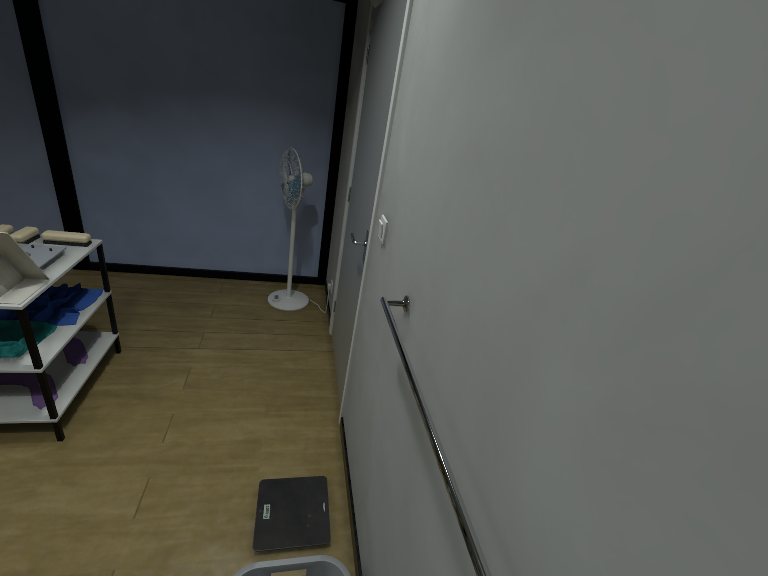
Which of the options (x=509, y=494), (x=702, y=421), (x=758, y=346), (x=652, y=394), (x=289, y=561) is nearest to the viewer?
(x=758, y=346)

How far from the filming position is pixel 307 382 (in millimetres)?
2315

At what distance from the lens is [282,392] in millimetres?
2207

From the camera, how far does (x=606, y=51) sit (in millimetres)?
425

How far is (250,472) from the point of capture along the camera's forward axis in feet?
5.706

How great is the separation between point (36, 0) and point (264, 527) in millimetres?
3129

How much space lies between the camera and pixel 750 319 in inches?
10.92

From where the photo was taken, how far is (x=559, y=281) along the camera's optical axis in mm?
475

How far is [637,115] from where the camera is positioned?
1.249 ft

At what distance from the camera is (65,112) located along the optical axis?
249.7 centimetres

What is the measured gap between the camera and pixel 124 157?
8.806 ft

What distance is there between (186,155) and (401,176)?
2227mm

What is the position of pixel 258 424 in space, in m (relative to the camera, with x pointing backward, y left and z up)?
(-1.981, 0.657, -0.714)

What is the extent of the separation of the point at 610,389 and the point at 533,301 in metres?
0.160

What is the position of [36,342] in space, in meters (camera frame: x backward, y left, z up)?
(-1.643, 1.508, -0.237)

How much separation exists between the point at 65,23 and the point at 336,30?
64.28 inches

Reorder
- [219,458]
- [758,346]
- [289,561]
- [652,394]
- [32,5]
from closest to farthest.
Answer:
[758,346], [652,394], [289,561], [219,458], [32,5]

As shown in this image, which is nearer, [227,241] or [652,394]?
[652,394]

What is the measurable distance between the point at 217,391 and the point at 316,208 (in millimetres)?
1627

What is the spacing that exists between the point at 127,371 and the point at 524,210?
2.371 m

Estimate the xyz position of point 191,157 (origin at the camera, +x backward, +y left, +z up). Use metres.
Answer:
(-2.763, 1.405, 0.953)

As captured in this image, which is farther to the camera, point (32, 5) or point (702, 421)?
point (32, 5)
